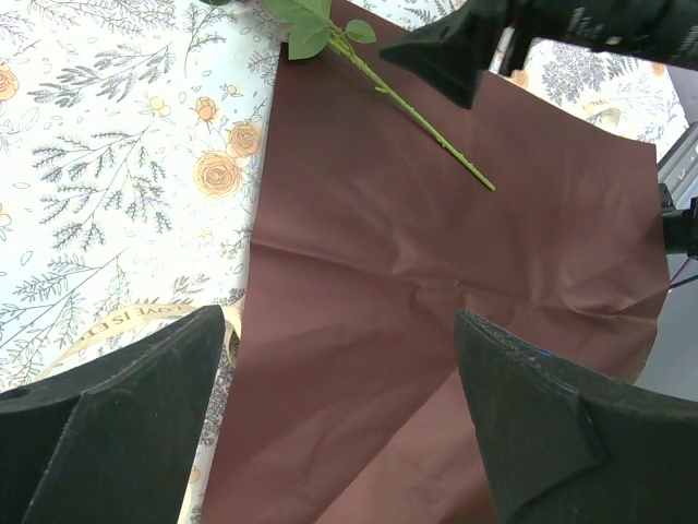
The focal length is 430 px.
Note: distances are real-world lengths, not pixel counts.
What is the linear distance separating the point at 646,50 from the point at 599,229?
0.389 metres

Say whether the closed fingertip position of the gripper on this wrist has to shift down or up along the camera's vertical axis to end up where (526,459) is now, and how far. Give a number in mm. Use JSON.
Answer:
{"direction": "down", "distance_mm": 23}

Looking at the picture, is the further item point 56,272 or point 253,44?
point 253,44

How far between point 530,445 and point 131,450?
8.3cm

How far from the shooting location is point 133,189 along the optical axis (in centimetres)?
33.0

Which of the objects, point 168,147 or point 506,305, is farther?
point 506,305

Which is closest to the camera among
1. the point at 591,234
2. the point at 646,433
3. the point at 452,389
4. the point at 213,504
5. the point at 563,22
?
the point at 646,433

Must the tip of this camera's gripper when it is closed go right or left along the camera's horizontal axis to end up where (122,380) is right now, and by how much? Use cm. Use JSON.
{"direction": "left", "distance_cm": 4.1}

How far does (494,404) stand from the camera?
0.110 meters

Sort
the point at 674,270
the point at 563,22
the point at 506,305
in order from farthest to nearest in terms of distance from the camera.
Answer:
the point at 674,270, the point at 506,305, the point at 563,22

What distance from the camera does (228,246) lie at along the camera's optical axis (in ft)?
1.187

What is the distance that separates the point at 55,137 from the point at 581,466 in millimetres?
367

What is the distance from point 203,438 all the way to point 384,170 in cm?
29.4

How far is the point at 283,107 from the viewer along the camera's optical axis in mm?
382

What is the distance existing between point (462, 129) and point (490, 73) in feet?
0.281

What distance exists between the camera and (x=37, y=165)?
0.303 m

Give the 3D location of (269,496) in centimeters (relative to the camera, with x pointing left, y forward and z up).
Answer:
(5.9, 35.3, -19.1)

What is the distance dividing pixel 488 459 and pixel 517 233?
1.463 feet

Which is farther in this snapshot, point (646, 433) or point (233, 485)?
point (233, 485)

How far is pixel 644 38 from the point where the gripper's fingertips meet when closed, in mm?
228

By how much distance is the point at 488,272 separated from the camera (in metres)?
0.490

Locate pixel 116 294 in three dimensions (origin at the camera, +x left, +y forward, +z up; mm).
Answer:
(170, 322, -21)

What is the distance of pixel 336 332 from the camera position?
0.387m

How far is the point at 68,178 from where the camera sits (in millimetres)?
311

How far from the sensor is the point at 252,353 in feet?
1.110

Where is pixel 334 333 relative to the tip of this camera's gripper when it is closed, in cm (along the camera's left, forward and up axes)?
(0.4, 23.7, -4.3)

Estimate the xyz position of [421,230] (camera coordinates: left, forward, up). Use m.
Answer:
(-0.085, 0.448, 0.037)
